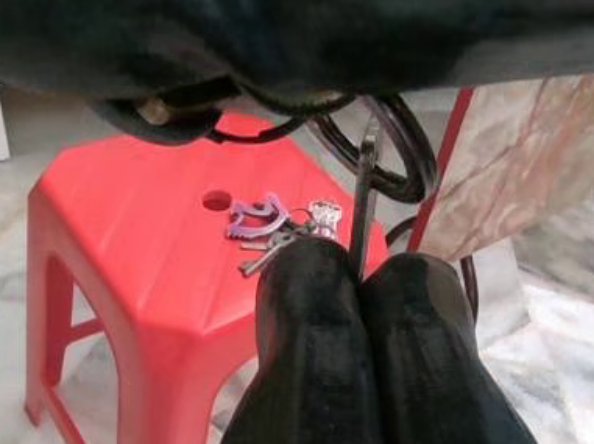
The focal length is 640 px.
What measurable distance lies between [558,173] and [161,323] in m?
0.755

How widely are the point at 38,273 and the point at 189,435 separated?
26.7 cm

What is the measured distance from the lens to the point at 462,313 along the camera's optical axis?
85 millimetres

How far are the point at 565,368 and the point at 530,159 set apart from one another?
1.530ft

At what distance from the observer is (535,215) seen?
1049 millimetres

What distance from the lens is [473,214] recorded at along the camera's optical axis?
0.896m

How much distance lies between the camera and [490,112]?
76.2 centimetres

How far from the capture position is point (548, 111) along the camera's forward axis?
2.812 ft

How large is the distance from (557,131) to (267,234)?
1.774 feet

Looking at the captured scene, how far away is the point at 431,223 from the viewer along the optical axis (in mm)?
835

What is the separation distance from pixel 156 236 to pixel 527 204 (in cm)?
65.6

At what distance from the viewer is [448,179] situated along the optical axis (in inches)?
31.23

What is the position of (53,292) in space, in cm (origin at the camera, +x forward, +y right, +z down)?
(69.7, -26.8, 7.8)

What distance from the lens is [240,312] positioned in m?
0.516

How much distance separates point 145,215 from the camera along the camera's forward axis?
59.2 cm

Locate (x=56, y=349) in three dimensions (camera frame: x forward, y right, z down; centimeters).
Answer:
(77.4, -29.6, 15.8)

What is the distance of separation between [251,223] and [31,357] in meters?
0.404

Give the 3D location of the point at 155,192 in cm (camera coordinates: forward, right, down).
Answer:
(62.2, -13.8, -2.8)
